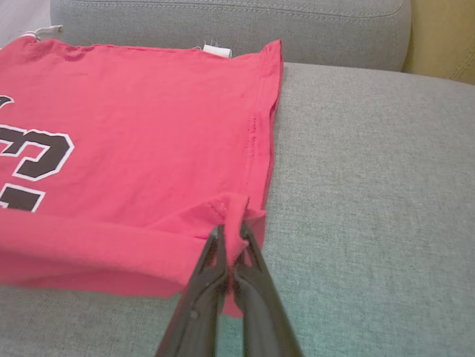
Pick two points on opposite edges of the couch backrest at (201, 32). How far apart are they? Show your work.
Real span: about 50.1 cm
Edge pixels: (64, 32), (410, 32)
Apparent span = 410 - 64 = 346 px
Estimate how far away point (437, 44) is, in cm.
33.5
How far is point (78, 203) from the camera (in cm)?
16.6
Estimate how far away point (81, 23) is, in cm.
38.5
